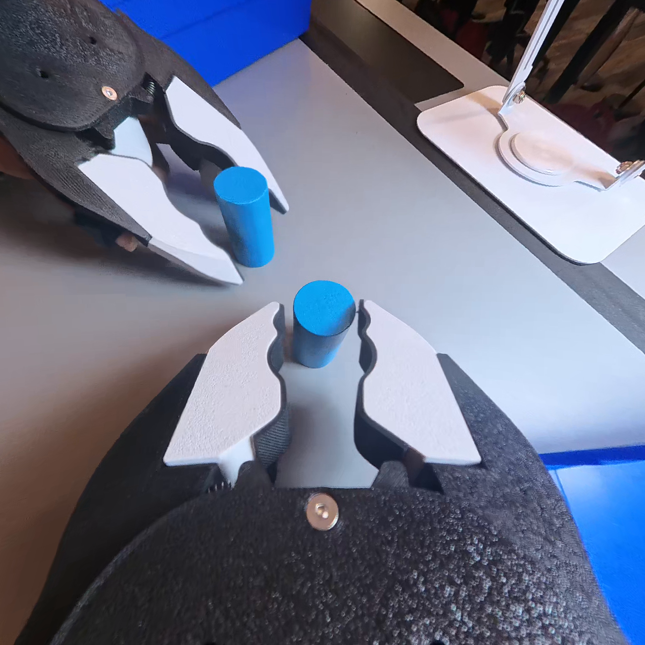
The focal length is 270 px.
Prompt: What is the range offset of the spot at (x=293, y=434) behind the spot at (x=242, y=450), in centimetres? Leave out the unit.
Response: 9.4

Prompt: What is the range offset of the spot at (x=588, y=150) behind the spot at (x=97, y=329), in centimetres? Leave out the unit.
Response: 11.6

Prompt: What is the range offset of the spot at (x=444, y=183) behind the spot at (x=594, y=398), in centimetres? Leave out the unit.
Response: 7.2

Prompt: How much is the distance from the spot at (x=242, y=450) to the spot at (x=293, y=434), in centimetres? Leave out the unit.
Response: 10.1

Prompt: Tell me how far into the scene the spot at (x=135, y=60) sits, measured from the camera. Give it in centimetres. Leave out the unit.
Response: 13.6

